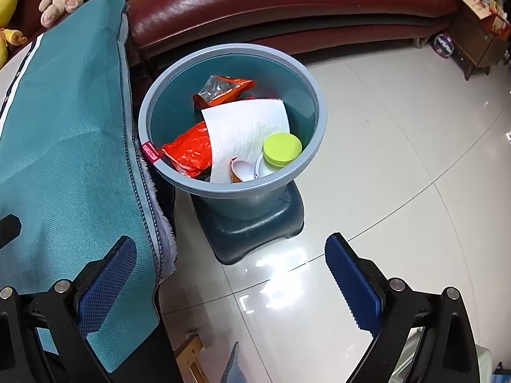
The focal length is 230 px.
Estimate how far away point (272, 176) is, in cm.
22.7
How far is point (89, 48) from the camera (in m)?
0.256
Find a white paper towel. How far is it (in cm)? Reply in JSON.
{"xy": [249, 129], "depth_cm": 32.1}
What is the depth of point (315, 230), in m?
0.611
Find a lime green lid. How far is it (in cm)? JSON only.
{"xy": [282, 149], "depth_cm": 31.4}
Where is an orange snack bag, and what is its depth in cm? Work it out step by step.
Position in the image: (225, 88)
Edges: (192, 96), (252, 80)
Span in the image = √((252 − 192)² + (96 − 80)²) = 62 px
True span ≈ 9.2 cm
Depth = focal length × true span / span in the image = 230 × 9.2 / 62 = 34.1 cm
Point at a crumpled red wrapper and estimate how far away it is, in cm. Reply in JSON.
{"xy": [189, 152], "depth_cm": 28.5}
